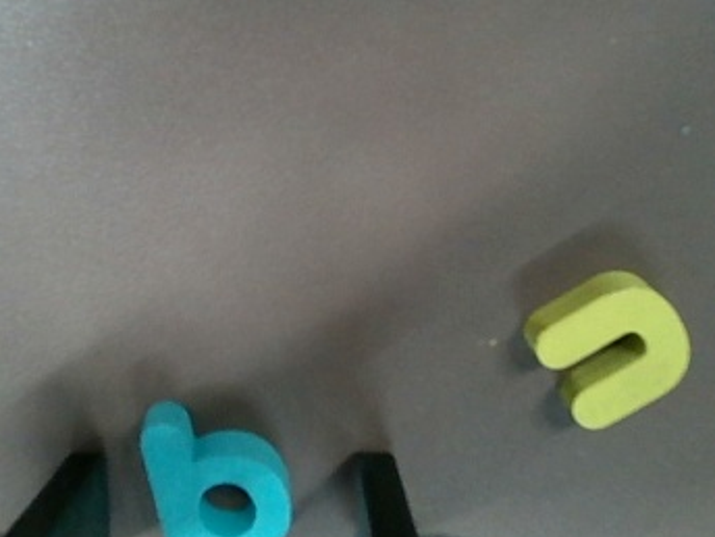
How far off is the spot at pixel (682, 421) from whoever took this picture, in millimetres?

161 millimetres.

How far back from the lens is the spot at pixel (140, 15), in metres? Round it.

0.12 metres.

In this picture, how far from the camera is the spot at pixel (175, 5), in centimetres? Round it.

12 centimetres.

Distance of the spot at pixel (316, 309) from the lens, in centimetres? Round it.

15 centimetres.

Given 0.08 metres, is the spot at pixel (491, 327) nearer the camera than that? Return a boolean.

False

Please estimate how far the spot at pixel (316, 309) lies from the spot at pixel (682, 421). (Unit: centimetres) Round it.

7 centimetres.

